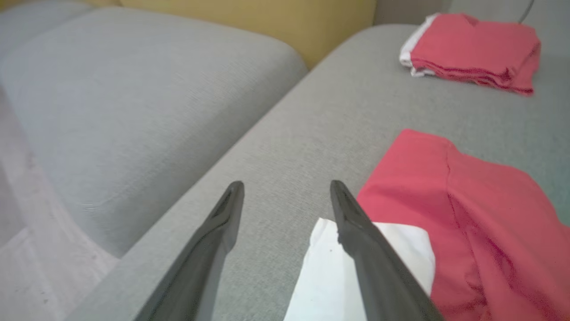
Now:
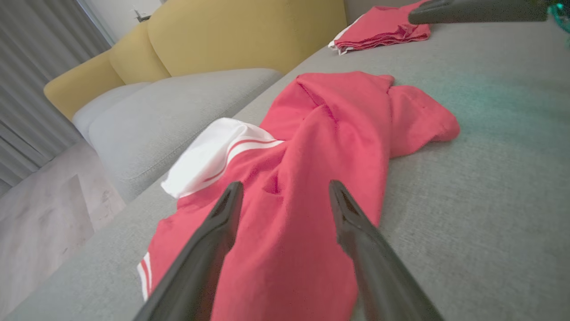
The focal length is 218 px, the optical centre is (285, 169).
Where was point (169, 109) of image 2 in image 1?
[136, 84]
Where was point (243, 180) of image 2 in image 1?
out of view
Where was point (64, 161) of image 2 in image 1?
out of view
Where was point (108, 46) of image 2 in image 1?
out of view
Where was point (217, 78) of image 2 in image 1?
[204, 38]
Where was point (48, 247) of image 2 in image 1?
out of view
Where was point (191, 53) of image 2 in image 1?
out of view
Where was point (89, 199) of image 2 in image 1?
[8, 162]
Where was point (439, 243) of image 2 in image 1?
out of view
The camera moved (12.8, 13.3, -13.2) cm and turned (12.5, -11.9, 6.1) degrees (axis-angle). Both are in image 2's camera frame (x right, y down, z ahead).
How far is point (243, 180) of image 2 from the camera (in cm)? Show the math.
Same point in image 1: out of view, so can't triangulate
Depth by eye ~ 17.3 cm
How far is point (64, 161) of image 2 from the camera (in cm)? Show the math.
Same point in image 1: out of view, so can't triangulate
Depth by eye ~ 216.1 cm
